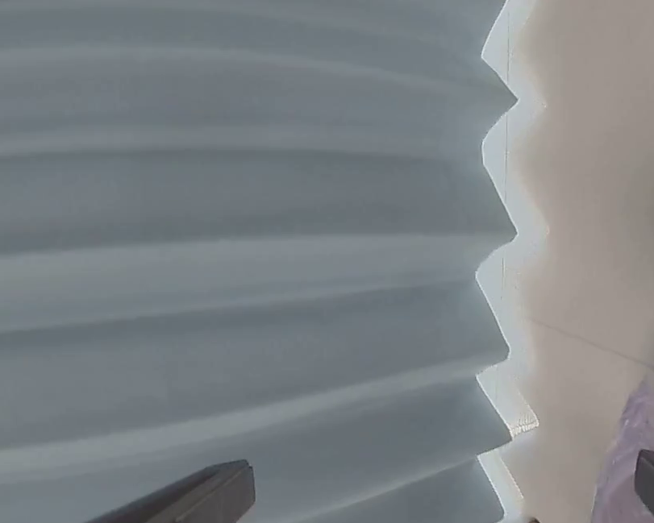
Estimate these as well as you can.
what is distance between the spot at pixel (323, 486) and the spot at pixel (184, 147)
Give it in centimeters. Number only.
50.1
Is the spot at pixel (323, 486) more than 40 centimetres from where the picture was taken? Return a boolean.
true
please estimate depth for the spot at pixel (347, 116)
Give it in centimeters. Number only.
55.9
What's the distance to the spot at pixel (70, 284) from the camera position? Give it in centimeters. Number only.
44.9
